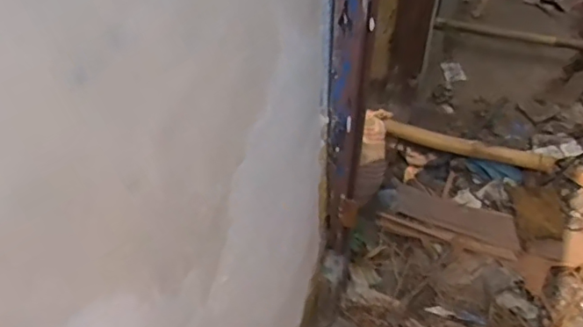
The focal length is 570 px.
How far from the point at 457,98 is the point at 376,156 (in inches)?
29.39

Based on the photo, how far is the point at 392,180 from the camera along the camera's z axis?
200.7 cm

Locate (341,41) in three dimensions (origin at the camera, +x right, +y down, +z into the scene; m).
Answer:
(0.076, -0.186, 0.872)

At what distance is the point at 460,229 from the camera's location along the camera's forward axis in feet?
6.174

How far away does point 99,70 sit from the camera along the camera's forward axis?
1.276 feet

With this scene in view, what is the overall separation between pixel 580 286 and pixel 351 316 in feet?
2.344

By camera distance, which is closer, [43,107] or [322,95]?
[43,107]

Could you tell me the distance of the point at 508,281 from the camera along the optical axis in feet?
5.669

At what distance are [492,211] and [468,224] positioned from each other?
9.7 centimetres

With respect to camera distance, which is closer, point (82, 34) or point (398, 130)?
point (82, 34)

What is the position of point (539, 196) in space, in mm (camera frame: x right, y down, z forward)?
(824, 109, 1897)

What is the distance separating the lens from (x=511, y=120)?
227.6 cm

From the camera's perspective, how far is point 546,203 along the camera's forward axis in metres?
1.870

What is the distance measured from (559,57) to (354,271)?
4.759ft

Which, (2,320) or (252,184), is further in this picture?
(252,184)

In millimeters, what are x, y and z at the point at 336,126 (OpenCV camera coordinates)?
(80, -66, 1011)

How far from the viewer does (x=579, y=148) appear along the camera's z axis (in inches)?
82.73

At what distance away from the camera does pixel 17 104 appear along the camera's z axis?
1.078 feet

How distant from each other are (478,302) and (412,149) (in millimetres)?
629

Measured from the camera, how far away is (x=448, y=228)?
1897 mm

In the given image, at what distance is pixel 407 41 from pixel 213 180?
157.0 cm

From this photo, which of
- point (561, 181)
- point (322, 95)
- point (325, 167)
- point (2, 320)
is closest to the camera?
point (2, 320)

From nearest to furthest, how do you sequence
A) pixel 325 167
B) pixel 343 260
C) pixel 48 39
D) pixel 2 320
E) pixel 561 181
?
pixel 48 39 → pixel 2 320 → pixel 325 167 → pixel 343 260 → pixel 561 181
